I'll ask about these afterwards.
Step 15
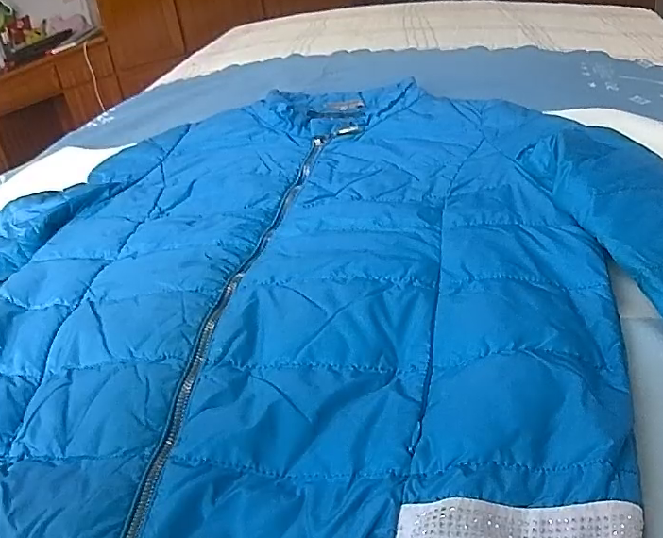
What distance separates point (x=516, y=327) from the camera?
26.0 cm
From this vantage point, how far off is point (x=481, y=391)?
23.5 cm
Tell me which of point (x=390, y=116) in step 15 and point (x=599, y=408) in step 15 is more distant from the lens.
point (x=390, y=116) in step 15
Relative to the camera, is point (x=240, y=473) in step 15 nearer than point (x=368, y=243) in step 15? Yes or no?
yes
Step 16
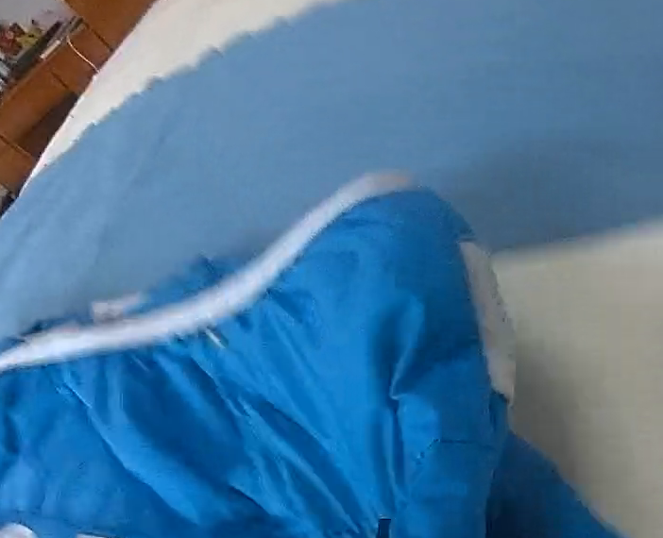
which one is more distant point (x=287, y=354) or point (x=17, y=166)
point (x=17, y=166)
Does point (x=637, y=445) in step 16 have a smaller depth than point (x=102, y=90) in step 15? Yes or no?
yes
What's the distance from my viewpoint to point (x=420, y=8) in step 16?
34.1 cm
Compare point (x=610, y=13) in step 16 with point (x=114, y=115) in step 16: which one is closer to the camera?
point (x=610, y=13) in step 16
